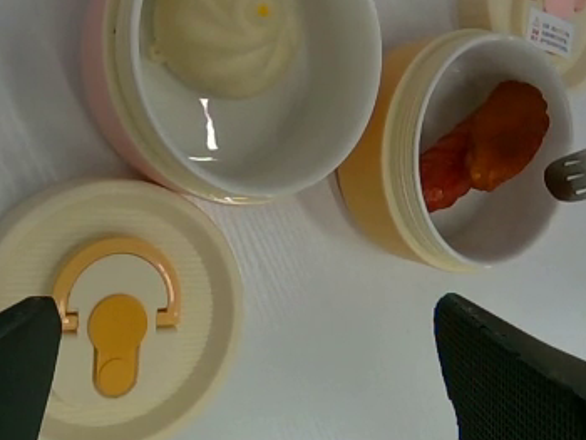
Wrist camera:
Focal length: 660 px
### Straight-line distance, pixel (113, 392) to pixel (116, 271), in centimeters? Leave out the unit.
5.0

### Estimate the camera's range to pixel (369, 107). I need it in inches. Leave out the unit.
10.5

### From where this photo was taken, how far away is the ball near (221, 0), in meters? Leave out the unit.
0.235

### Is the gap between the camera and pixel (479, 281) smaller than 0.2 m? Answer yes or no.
no

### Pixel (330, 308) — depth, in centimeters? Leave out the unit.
33.7

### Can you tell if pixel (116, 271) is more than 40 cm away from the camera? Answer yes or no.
no

